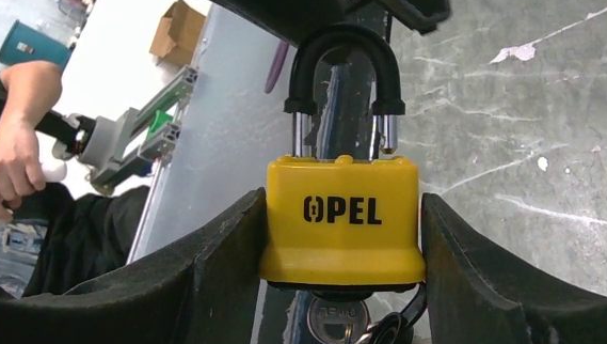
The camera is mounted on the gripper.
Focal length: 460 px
Input: Let me know how far beyond pixel (x=555, y=189) pixel (x=210, y=75) sits along the viewing direction. Measure in inches.
Output: about 22.8 inches
Input: Let me know how far beyond pixel (x=587, y=180) pixel (x=8, y=27) sits along the viewing direction. Measure in inches.
Output: about 97.1 inches
Input: Let me know how far beyond pixel (x=97, y=266) pixel (x=26, y=13) sits along the viewing direction. Measure in inches.
Output: about 67.7 inches
Input: What's the depth of pixel (x=292, y=93) in this frame, in inches?
Output: about 5.5 inches
Input: Please determine how far apart pixel (x=97, y=266) and pixel (x=587, y=180) are. Measure in inches.
Output: about 39.7 inches
